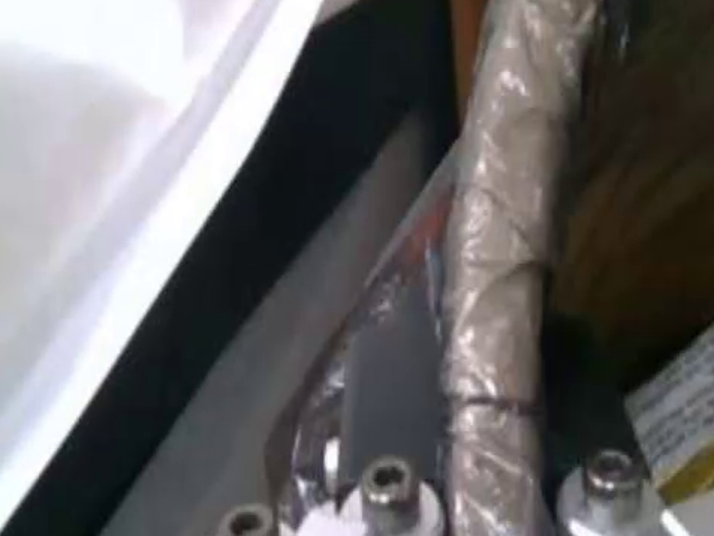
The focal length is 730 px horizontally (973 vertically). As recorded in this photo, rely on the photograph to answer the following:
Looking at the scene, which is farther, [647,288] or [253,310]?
[253,310]

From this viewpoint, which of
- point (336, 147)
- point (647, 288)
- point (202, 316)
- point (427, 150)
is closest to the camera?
point (647, 288)

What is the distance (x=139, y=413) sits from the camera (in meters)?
0.384

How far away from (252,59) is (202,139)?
3.2 cm

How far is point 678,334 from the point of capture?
0.222 m

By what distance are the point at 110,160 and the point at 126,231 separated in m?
0.022

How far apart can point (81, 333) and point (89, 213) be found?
0.124 ft

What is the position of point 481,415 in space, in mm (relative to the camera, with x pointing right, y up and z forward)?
(18, -16, 105)

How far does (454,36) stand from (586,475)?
0.519m

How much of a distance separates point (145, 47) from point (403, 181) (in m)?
0.358

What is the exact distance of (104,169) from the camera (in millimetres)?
269

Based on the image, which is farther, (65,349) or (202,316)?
(202,316)

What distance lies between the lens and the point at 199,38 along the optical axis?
0.921ft

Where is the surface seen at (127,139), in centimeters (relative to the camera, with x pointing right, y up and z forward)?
(-8.4, 3.5, 27.3)

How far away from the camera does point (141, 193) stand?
28.0 centimetres

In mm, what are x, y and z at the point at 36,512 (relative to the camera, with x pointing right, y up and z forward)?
(-146, -84, 339)

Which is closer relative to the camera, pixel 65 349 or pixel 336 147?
pixel 65 349

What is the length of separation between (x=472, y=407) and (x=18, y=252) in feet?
0.660

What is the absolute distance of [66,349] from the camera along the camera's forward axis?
0.922ft

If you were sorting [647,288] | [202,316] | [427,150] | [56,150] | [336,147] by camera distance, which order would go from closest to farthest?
[647,288] → [56,150] → [202,316] → [336,147] → [427,150]

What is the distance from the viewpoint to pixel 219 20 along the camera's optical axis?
0.932 feet

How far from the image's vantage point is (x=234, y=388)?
0.442 meters

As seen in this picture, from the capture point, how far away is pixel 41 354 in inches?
10.55
